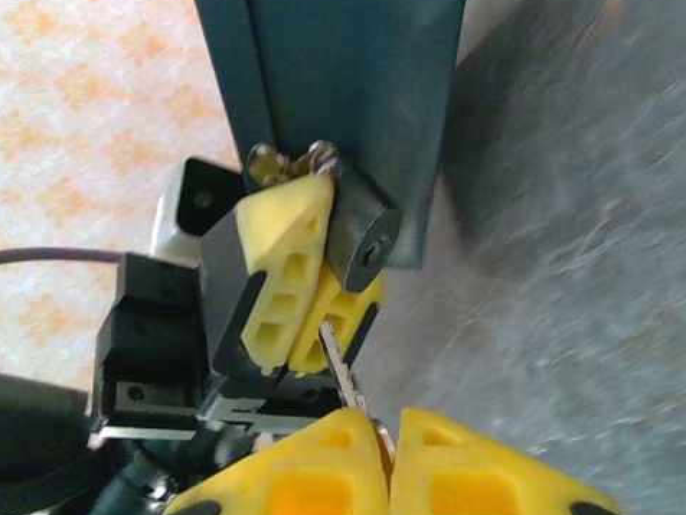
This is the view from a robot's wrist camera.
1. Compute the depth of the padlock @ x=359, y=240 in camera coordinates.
0.170 m.
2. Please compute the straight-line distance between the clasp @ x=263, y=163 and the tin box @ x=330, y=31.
0.058 m.
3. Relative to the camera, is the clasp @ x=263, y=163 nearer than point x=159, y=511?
Yes.
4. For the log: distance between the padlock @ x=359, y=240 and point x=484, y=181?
0.107 m.
